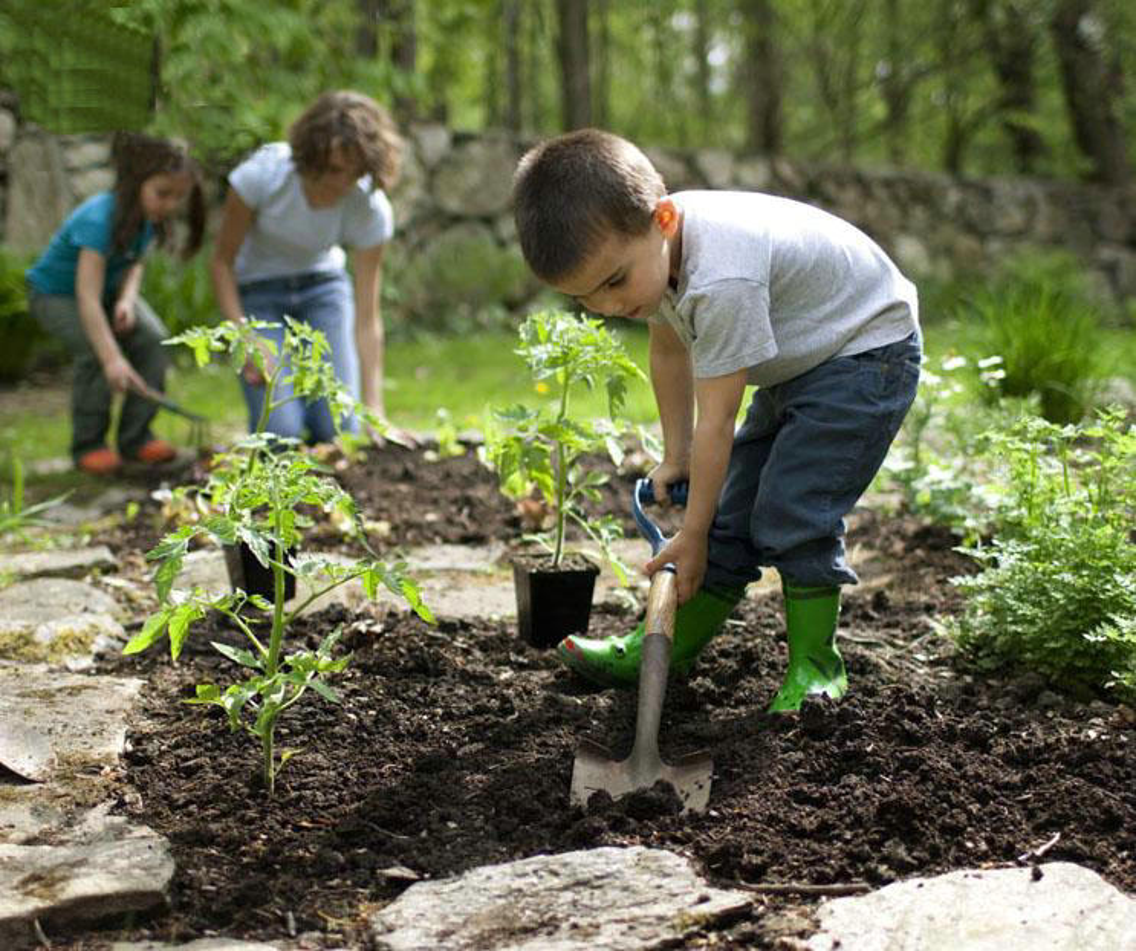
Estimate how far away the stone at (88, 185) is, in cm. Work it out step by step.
Edges: (72, 187), (112, 173)
True span ~ 25.6 cm
Span in pixels = sqrt((112 - 72)**2 + (187 - 173)**2) = 42 px
Focal length ~ 1300 px
Depth = focal length * true span / span in pixels = 1300 * 25.6 / 42 = 792.4 cm
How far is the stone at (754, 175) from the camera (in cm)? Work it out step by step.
Edges: (734, 175), (774, 175)
True span ~ 32.3 cm
Span in pixels = 774 - 734 = 40 px
Depth = focal length * true span / span in pixels = 1300 * 32.3 / 40 = 1049.7 cm
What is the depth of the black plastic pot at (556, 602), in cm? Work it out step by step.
Edges: (544, 554), (544, 649)
True span ~ 19.9 cm
Span in pixels = 649 - 554 = 95 px
Depth = focal length * true span / span in pixels = 1300 * 19.9 / 95 = 272.3 cm
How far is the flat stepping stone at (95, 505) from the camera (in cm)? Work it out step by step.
Edges: (42, 518), (148, 491)
True span ~ 35.6 cm
Span in pixels = sqrt((148 - 42)**2 + (518 - 491)**2) = 109 px
Depth = focal length * true span / span in pixels = 1300 * 35.6 / 109 = 424.6 cm
